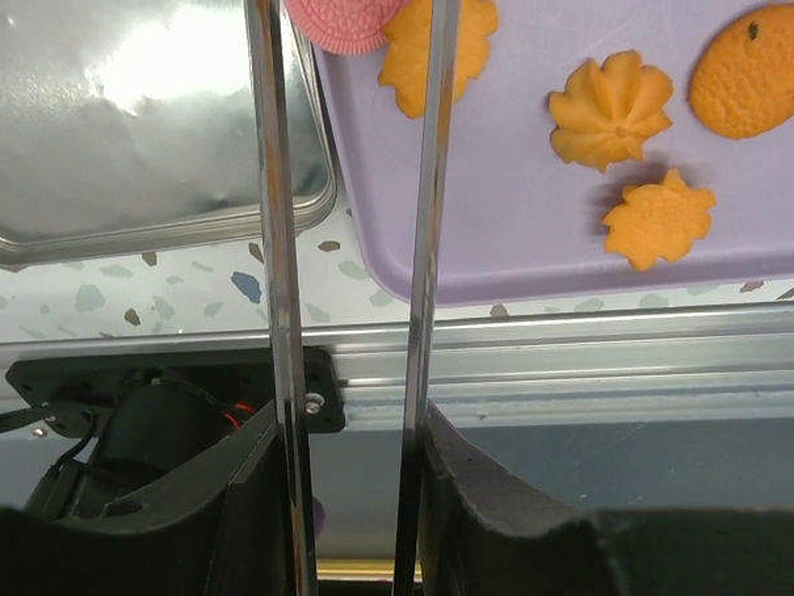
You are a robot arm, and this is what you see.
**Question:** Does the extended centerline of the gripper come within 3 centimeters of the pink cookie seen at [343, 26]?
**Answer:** nope

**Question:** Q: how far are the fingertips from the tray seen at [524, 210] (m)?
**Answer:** about 0.121 meters

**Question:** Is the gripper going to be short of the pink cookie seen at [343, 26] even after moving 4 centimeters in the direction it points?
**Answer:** yep

